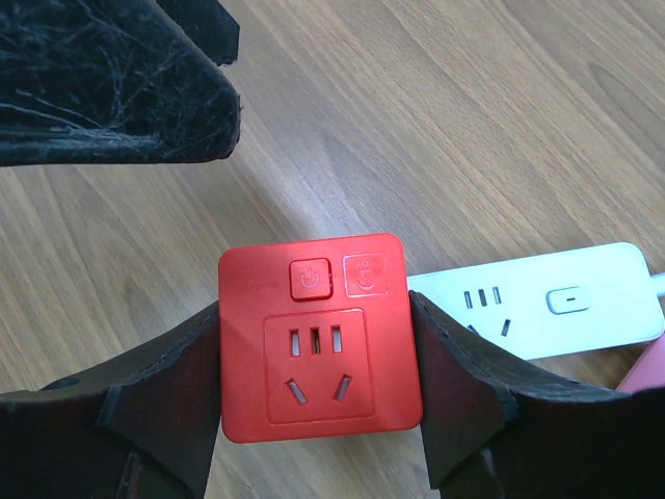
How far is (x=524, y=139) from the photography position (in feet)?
0.69

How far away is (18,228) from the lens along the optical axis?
22.3 cm

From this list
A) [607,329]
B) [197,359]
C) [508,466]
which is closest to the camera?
[508,466]

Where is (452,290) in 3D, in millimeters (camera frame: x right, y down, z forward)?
(49, 16, 170)

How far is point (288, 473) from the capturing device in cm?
18.6

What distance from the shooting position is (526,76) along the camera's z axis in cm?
21.6

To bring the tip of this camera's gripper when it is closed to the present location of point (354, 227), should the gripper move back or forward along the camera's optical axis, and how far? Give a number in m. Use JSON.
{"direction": "forward", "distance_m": 0.058}

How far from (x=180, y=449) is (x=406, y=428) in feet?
0.19

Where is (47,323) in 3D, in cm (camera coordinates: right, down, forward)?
(-14.9, 3.7, 21.0)

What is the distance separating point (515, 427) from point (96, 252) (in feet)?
0.72

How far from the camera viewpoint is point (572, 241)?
0.644 ft

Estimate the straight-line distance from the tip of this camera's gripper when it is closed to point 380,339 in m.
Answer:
0.04

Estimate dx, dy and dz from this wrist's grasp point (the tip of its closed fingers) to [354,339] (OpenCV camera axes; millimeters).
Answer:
(11, 5, -33)

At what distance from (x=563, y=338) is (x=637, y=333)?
0.094 feet

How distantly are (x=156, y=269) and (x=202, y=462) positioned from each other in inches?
4.90

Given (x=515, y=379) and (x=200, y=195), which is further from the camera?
(x=200, y=195)

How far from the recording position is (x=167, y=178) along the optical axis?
0.22 m

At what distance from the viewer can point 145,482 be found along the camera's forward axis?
0.08 metres

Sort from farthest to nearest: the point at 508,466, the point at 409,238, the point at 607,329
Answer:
the point at 409,238
the point at 607,329
the point at 508,466

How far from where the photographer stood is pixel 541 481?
5.9cm

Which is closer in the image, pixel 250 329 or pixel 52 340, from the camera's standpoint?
pixel 250 329

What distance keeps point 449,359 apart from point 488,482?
2.7cm

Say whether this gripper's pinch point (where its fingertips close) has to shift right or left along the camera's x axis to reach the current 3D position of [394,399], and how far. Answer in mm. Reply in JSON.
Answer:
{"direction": "right", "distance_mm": 22}

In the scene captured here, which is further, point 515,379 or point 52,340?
point 52,340

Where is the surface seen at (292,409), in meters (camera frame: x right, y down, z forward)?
(-0.011, 0.043, 0.111)

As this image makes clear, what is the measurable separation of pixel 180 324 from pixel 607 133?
0.22 metres

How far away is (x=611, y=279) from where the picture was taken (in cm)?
16.5
